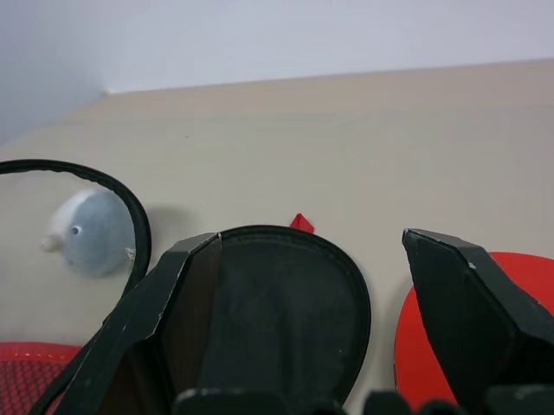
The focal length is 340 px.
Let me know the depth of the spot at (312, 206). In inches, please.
Its depth is about 12in.
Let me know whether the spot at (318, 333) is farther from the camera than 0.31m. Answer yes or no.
No.
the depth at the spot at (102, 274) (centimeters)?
Roughly 28cm from the viewpoint.
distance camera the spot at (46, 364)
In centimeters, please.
Roughly 21cm.
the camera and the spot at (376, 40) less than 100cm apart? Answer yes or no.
Yes.
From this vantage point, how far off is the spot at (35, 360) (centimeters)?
The spot at (35, 360) sits about 21cm away.
